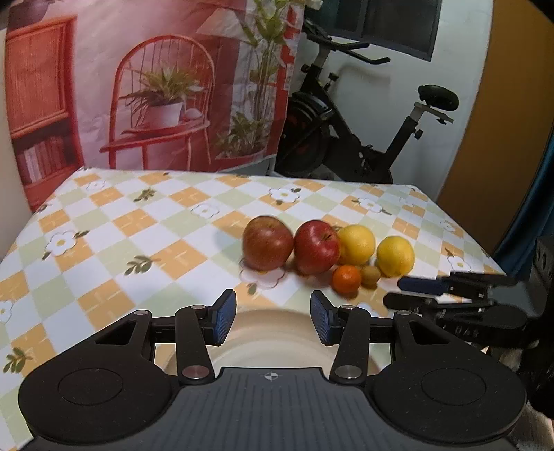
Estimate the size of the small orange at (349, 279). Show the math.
Real span ≈ 3.5 cm
Opposite edges: (331, 279), (361, 279)
Span in pixels = 361 - 331 = 30 px
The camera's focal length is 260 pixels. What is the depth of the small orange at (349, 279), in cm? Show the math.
Distance = focal length × real span / span in pixels = 260 × 3.5 / 30 = 30.3 cm
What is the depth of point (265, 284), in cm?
29.6
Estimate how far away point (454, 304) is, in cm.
17.2
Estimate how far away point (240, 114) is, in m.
1.041
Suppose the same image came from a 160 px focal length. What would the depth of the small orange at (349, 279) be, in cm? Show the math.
Distance = focal length × real span / span in pixels = 160 × 3.5 / 30 = 18.7 cm
